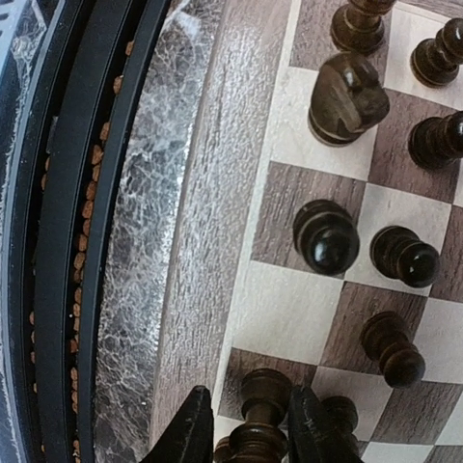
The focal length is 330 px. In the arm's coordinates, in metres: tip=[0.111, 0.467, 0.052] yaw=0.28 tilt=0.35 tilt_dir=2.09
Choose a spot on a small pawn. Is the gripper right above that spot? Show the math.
Small pawn: at (388, 346)
Going straight down, the gripper lands at: (250, 400)
Gap right in the picture ≈ 0.037 m
Gap up in the picture ≈ 0.022 m
Picture right, in the arm's axes = (cos(yaw), sin(yaw)) = (cos(0.28), sin(0.28)) = (0.961, 0.276)
Picture up, in the arm's axes = (-sin(yaw), cos(yaw)) = (-0.276, 0.961)
Move = gap right × picture right + gap up × picture up = 0.037 × (0.961, 0.276) + 0.022 × (-0.276, 0.961) = (0.029, 0.031) m
New position = tip + move = (0.111, 0.467) + (0.029, 0.031) = (0.140, 0.498) m
Length of the move = √(0.029² + 0.031²) = 0.042 m
Lined up (within 0.02 m)? 0.042 ≥ 0.02, so no
